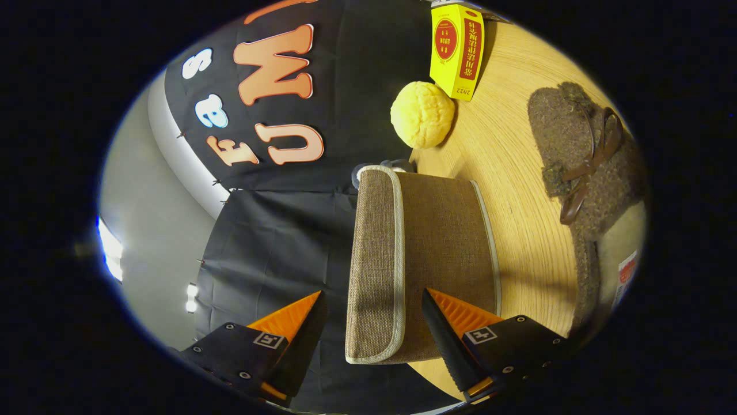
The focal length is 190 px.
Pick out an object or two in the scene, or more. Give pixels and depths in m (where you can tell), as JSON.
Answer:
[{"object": "table", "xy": [519, 230], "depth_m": 0.160}, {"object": "shoe", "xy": [580, 166]}]

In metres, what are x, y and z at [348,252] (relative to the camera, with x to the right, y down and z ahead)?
(-0.138, 0.234, 0.992)

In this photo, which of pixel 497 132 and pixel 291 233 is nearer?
pixel 497 132

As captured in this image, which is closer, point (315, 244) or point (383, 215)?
point (383, 215)

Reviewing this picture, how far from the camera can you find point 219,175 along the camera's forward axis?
1011 mm

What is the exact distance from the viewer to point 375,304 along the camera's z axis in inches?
5.47

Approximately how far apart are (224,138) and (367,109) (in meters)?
0.754

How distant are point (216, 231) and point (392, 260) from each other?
145.3 cm

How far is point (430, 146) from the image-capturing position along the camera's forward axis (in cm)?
36.0

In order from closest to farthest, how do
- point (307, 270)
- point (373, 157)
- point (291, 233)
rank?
1. point (373, 157)
2. point (307, 270)
3. point (291, 233)

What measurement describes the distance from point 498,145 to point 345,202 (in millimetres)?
966

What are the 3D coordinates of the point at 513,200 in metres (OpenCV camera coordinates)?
(0.158, -0.019, 0.171)

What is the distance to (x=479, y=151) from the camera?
24.0 cm

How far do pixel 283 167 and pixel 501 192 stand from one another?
100.8 cm

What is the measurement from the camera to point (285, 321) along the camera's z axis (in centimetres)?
8.6

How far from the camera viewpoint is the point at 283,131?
661mm

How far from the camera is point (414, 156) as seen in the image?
0.602m

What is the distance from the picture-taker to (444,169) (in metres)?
0.366
